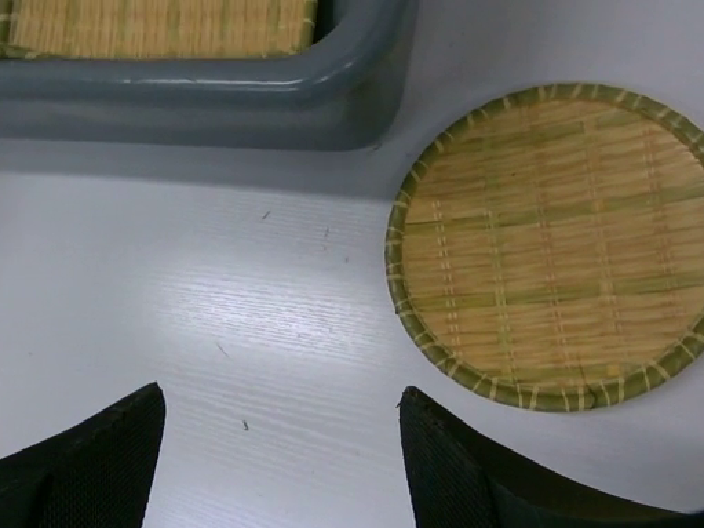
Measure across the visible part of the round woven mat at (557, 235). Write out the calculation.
True size: about 17.8 cm
Endpoints: (557, 84), (557, 411)
Apparent size = 411 - 84 = 327 px
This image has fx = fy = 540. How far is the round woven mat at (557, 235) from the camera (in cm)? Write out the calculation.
Depth = focal length * true size / apparent size = 540 * 17.8 / 327 = 29.4 cm
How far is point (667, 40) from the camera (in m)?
0.293
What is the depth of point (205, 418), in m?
0.377
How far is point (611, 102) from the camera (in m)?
0.286
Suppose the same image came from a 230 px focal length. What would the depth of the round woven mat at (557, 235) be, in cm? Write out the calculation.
Depth = focal length * true size / apparent size = 230 * 17.8 / 327 = 12.5 cm
